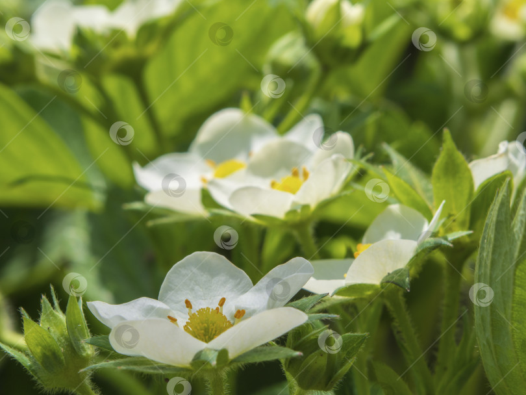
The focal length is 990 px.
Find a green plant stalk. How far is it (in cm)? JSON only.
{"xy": [448, 319], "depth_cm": 13.5}
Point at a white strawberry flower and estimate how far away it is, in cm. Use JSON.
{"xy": [206, 310], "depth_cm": 12.4}
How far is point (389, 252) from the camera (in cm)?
12.1
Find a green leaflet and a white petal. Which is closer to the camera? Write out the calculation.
Green leaflet: at (453, 185), depth ≈ 13.2 cm
White petal: at (258, 331), depth ≈ 11.1 cm
Compare the depths: 11.1 < 13.2
Closer: white petal
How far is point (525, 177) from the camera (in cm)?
13.5
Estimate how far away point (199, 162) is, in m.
0.175
